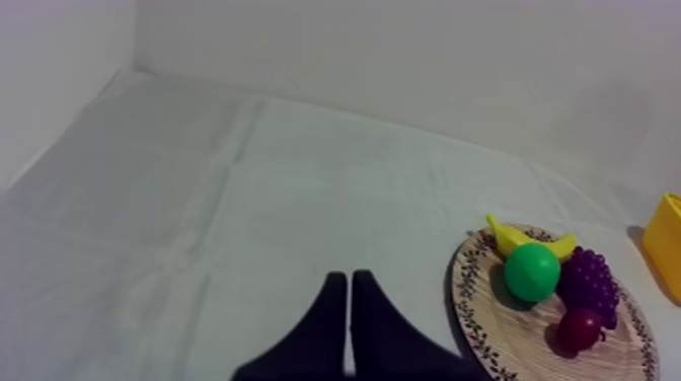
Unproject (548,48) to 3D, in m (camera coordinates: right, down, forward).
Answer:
(0.390, -0.273, 0.622)

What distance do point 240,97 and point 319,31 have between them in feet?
0.562

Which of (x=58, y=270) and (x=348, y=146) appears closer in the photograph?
(x=58, y=270)

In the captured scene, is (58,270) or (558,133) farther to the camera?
(558,133)

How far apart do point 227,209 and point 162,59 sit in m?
0.391

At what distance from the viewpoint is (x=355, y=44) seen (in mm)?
626

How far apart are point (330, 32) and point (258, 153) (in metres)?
0.256

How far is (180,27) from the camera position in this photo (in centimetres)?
59.5

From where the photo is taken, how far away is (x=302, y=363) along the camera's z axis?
2.65 inches

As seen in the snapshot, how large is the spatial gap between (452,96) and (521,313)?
425 millimetres

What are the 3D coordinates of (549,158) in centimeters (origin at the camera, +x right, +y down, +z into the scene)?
(44.0, -7.4, 73.9)

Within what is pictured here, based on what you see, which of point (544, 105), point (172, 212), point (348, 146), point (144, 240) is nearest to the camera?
point (144, 240)

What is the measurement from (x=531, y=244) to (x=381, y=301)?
13.86 inches

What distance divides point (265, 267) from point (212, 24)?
0.453 meters

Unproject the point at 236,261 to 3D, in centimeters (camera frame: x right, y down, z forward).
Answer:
(-9.7, 6.4, 35.4)

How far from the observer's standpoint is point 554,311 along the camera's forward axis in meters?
0.388

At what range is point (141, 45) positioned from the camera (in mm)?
604

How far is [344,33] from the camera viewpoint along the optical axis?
61.7cm

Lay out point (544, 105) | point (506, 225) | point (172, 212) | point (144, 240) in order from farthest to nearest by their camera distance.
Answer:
point (544, 105), point (506, 225), point (172, 212), point (144, 240)

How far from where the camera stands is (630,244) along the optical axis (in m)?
0.594

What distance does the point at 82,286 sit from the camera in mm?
280

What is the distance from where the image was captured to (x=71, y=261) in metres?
0.293

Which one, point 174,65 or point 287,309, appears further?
point 174,65
